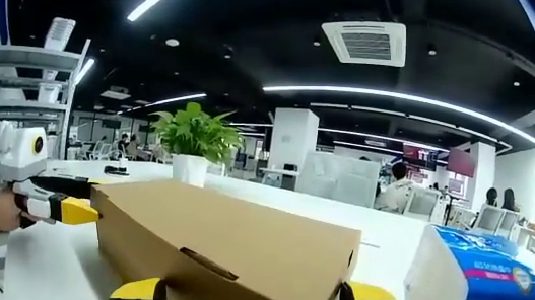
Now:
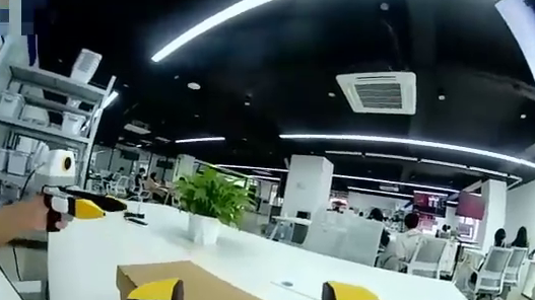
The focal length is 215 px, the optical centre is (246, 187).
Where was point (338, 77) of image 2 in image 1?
[324, 25]
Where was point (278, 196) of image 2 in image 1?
[264, 150]
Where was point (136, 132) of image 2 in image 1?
[115, 98]
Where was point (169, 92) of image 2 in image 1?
[146, 52]
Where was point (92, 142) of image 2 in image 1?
[70, 108]
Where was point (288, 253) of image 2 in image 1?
[280, 195]
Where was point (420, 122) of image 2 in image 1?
[409, 76]
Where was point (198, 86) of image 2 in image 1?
[176, 42]
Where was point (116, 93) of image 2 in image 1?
[92, 60]
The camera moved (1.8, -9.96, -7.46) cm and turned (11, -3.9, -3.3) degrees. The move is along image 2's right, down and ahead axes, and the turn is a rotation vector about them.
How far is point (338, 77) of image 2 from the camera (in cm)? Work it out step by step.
Same point in image 1: (324, 25)
Lens distortion: too large to triangulate
Depth ≈ 205.6 cm
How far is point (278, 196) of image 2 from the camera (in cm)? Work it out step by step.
Same point in image 1: (264, 150)
Lens distortion: small
With the camera's turn undone = (264, 150) rotated by (-11, 3.9, 3.3) degrees = (279, 193)
Shift in y = 193 - 196 = -3 px, too small to triangulate
Depth ≈ 553.0 cm
